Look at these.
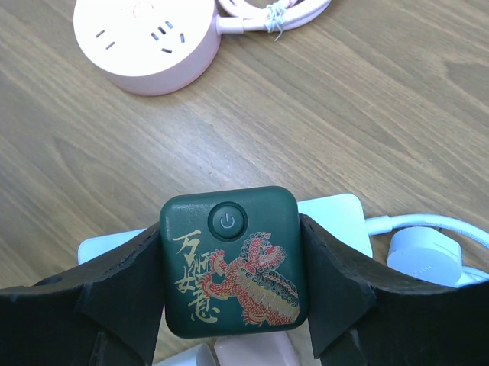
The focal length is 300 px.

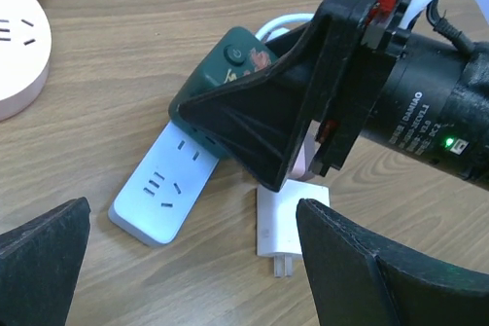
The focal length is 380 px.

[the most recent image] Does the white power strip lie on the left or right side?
left
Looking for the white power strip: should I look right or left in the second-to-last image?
right
